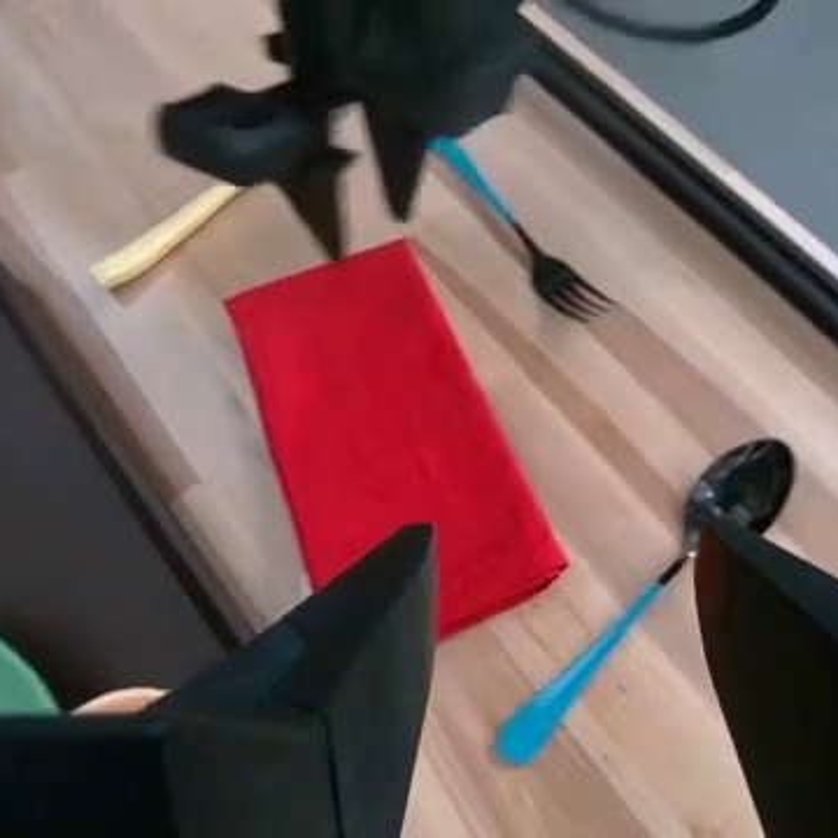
To drag the fork at pixel (562, 287) toward the middle of the image, which side of it do you hold, left or right? -> Left.
Is it untrue that the fork at pixel (562, 287) is not left of the spoon at pixel (743, 485)? -> Yes.
